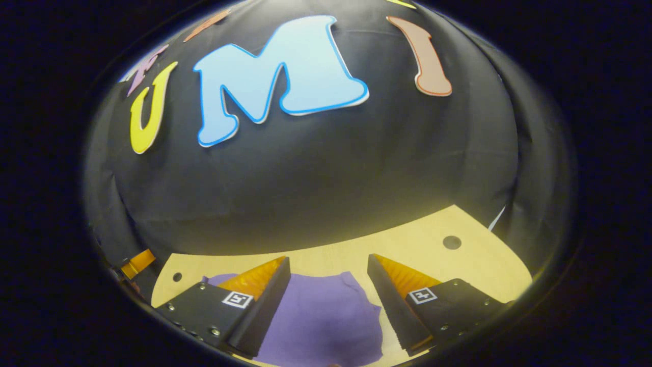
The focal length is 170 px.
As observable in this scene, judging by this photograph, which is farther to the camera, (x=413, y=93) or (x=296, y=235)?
(x=296, y=235)

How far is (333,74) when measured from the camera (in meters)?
0.21

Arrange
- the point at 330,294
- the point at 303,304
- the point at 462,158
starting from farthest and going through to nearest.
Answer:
the point at 462,158 → the point at 330,294 → the point at 303,304

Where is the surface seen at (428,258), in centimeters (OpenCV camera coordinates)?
(22.7, 17.9, 28.2)

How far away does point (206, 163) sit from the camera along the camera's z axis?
0.28 m

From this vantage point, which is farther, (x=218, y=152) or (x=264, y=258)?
(x=264, y=258)

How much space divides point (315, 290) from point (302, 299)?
3.7 cm

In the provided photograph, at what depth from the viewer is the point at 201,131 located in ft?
0.81

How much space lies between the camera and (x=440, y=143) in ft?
1.02

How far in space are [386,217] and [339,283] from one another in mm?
211

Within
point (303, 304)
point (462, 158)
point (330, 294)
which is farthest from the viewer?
point (462, 158)

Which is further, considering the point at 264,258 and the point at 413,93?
the point at 264,258

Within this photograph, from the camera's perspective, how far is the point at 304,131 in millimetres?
265

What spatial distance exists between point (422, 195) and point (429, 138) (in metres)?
0.17

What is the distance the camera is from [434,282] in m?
0.07

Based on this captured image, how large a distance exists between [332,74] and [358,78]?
46 mm

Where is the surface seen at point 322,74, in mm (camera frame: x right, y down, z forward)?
(-7, -218, 215)

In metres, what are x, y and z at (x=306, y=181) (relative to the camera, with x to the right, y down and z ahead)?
(-0.038, -0.014, 0.308)

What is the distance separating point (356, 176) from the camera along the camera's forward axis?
0.32 metres

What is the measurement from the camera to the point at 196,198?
0.31 meters

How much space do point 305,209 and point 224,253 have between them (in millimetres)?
318

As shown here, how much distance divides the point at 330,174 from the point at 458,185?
404mm

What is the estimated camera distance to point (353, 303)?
0.732 feet
